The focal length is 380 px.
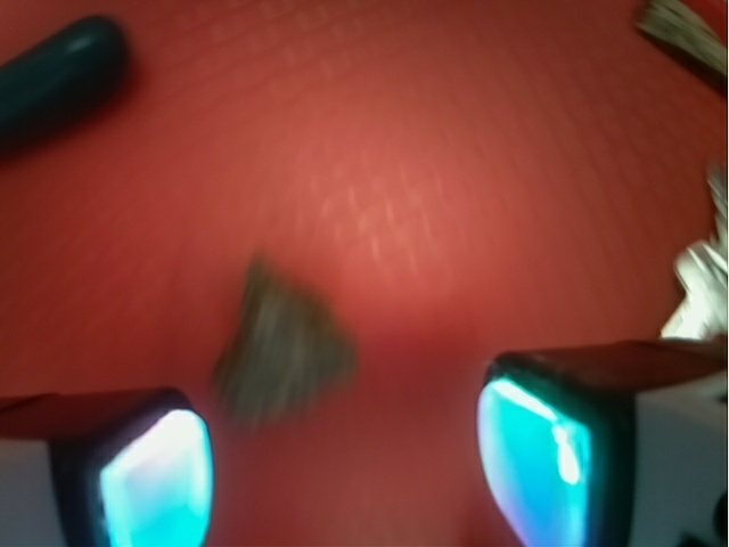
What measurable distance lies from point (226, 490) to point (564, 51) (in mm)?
165

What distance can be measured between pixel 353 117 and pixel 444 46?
0.115 ft

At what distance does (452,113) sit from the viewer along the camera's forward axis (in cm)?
10.7

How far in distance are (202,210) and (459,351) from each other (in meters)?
0.083

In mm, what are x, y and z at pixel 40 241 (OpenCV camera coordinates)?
(-88, -11, 102)

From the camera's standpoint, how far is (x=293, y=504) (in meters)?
0.106

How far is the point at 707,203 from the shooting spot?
11.1cm

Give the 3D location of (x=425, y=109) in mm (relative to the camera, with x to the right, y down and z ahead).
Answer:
(23, -49, 107)

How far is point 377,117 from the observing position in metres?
0.106

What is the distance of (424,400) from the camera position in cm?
10.8

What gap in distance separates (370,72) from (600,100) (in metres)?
0.071

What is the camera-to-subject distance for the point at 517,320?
0.356 ft

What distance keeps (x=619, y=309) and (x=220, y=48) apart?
142 millimetres

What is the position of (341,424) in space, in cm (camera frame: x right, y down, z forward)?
(-0.1, 4.1, 10.6)

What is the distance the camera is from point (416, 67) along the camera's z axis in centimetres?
10.7

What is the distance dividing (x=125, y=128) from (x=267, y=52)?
4.6 centimetres

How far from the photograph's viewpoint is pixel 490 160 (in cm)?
10.8

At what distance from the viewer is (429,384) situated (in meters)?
0.108
